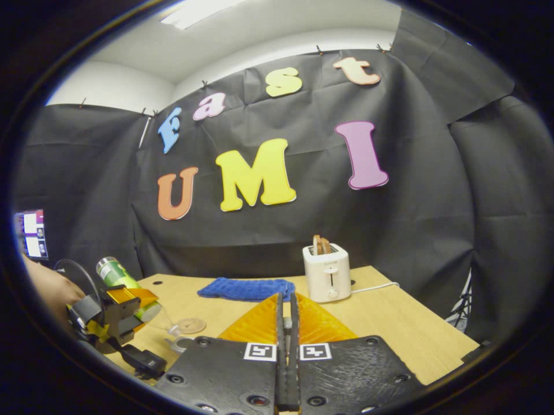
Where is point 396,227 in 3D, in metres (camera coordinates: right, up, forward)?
(0.427, -0.079, 0.565)

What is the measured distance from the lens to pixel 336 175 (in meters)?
0.648

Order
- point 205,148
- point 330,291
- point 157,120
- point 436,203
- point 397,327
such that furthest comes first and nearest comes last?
point 157,120 > point 205,148 > point 436,203 > point 330,291 > point 397,327

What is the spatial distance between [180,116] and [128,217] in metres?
0.865

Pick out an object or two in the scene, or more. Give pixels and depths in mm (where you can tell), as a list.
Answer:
- toaster (327, 271): 439 mm
- coaster (191, 325): 357 mm
- blue cloth (246, 288): 605 mm
- water bottle (116, 276)

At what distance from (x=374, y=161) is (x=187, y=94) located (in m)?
1.451

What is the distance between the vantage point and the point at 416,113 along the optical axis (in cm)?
51.1

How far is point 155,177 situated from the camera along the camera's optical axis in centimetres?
100.4

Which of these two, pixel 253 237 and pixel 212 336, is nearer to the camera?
pixel 212 336

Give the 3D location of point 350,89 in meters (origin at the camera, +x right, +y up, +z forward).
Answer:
(0.337, 0.647, 0.664)

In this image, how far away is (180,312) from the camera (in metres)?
0.436

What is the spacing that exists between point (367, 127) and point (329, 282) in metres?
0.640

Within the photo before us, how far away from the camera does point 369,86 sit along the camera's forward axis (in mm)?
620

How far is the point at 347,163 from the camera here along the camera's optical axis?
0.629 meters

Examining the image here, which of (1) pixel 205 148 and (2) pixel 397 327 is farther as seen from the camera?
(1) pixel 205 148

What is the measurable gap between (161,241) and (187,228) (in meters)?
0.235

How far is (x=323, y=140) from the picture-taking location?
0.692 metres

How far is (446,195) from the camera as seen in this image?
1.498 ft
